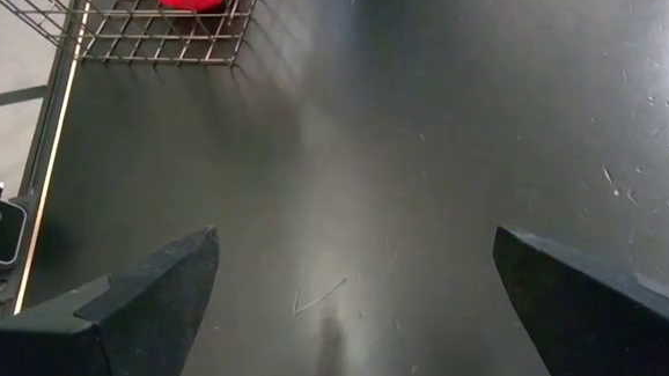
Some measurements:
Input: I want to know how far the spot at <131, 8> is from the camera. Roughly is fine.
Output: 39 cm.
Input: I want to know how far the spot at <375, 104> is from the camera. Roughly is fine.
Output: 29 cm.
Input: I want to know how far the spot at <292, 100> is from the camera. Roughly is fine.
Output: 30 cm.
Input: I want to know how far the spot at <586, 297> is from the camera. Roughly is fine.
Output: 8 cm.
Input: I want to know how far the spot at <274, 317> is from the camera. Roughly is fine.
Output: 23 cm.
Input: I want to know how far the spot at <235, 279> is from the camera. Roughly is fine.
Output: 24 cm.
Input: What's the distance to the spot at <477, 177> from the camera position? Roughly is fine.
Output: 25 cm.
Input: Could you tell me how far apart the spot at <274, 317> and the spot at <131, 8> really are? Roughly is fine.
Output: 35 cm.
